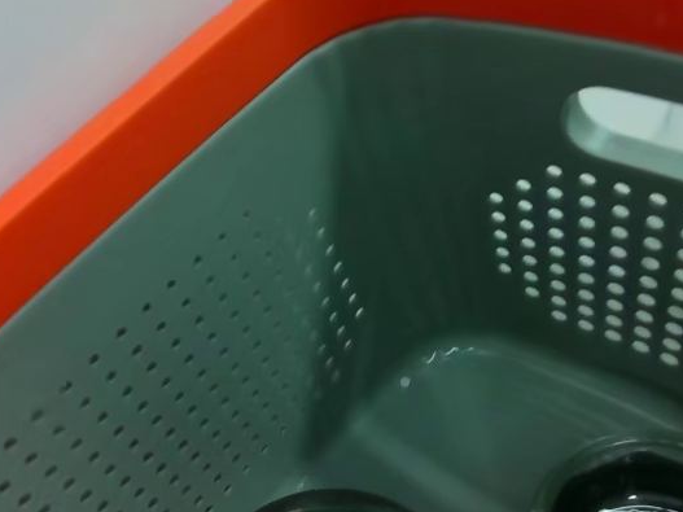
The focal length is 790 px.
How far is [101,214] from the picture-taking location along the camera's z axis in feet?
0.642

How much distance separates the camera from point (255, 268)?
24.7 cm

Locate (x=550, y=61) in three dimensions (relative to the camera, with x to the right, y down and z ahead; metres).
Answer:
(0.054, -0.050, 0.207)

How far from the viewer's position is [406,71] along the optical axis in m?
0.229

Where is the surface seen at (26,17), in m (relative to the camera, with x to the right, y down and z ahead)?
(-0.071, -0.054, 0.176)

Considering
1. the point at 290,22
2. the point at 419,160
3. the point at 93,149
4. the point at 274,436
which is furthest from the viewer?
the point at 274,436

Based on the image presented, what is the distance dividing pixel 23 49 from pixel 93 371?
88mm

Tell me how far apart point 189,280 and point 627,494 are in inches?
6.44

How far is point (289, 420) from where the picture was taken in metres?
0.302

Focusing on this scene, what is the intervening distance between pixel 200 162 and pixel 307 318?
88mm

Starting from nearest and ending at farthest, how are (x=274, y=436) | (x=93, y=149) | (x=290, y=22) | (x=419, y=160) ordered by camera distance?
1. (x=93, y=149)
2. (x=290, y=22)
3. (x=419, y=160)
4. (x=274, y=436)

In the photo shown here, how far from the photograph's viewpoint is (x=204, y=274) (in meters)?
0.232

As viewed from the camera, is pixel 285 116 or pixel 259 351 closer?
pixel 285 116

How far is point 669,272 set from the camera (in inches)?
9.70

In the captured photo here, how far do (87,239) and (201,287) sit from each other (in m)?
0.045

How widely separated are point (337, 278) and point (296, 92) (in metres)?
0.080

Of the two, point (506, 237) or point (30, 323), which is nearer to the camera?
point (30, 323)

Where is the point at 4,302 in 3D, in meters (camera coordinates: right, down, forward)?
(-0.081, 0.011, 0.187)

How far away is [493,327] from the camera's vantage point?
32.8 centimetres

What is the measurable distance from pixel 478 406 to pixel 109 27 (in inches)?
8.18

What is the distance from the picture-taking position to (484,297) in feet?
1.025

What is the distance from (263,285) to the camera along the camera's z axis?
25.4 cm
